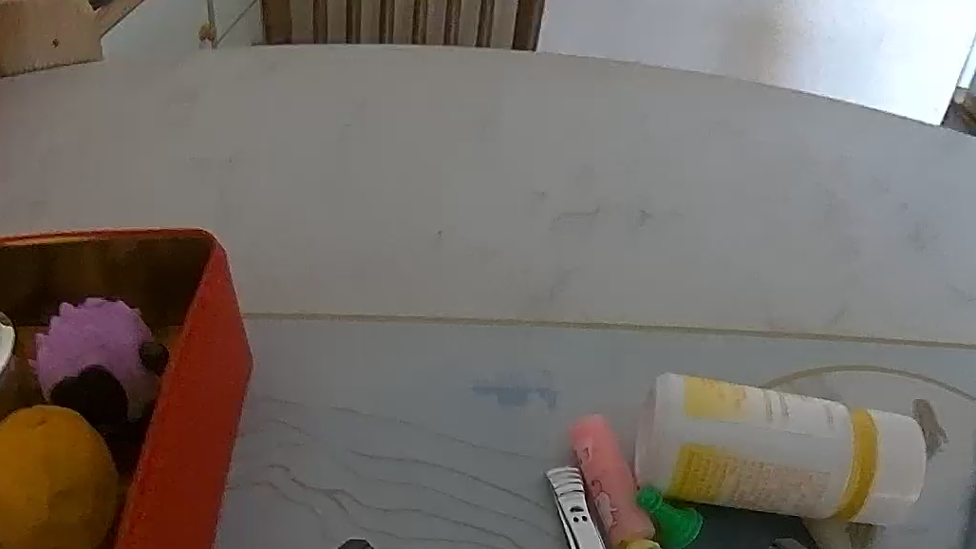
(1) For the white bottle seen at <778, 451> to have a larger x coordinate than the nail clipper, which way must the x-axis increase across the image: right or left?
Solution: Right.
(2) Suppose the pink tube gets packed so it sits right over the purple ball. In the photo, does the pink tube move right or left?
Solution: Left.
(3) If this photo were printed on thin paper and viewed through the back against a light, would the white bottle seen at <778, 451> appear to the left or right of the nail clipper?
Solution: Left.
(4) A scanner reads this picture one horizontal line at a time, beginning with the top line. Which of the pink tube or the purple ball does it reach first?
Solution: The purple ball.
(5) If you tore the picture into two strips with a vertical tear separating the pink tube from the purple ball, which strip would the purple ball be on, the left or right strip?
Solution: Left.
